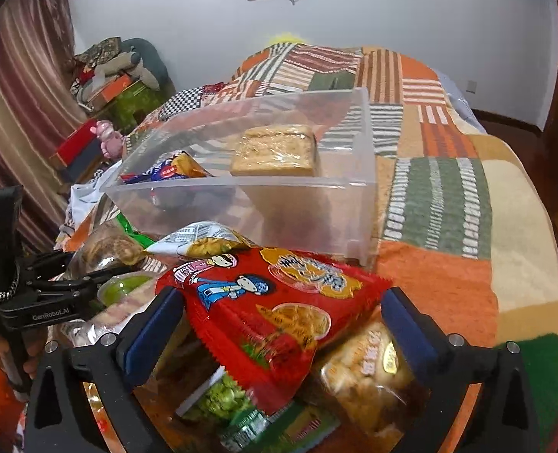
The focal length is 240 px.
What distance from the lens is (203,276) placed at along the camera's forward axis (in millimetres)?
106

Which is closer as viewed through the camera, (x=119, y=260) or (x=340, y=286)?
(x=340, y=286)

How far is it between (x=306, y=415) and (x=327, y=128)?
26.0 cm

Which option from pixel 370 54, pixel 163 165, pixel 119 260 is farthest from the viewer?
pixel 370 54

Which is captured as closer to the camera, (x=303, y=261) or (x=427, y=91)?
(x=303, y=261)

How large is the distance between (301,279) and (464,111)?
587 mm

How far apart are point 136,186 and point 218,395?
0.546 ft

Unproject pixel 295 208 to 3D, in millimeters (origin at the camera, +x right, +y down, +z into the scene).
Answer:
(10, -11, 140)

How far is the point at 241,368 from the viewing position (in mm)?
77

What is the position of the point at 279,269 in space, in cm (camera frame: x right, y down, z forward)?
(0.0, 2.2, 12.2)

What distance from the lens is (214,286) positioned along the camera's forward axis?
0.100 meters

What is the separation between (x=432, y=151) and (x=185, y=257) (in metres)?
0.270

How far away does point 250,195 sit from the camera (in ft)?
0.464

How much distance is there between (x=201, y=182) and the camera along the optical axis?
5.77 inches

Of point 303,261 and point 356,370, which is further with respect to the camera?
point 303,261

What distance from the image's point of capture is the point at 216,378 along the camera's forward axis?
9.7 cm

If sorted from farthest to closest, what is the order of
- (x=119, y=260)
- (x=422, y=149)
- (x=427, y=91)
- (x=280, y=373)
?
(x=427, y=91), (x=422, y=149), (x=119, y=260), (x=280, y=373)

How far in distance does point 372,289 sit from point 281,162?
0.290 feet

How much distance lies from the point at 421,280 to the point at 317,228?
0.278 feet

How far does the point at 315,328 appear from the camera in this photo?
0.291 ft

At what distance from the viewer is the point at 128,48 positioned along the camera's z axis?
1064 millimetres

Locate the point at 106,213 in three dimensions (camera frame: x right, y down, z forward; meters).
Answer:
(-0.286, -0.021, 0.318)

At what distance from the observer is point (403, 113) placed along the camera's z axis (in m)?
0.387
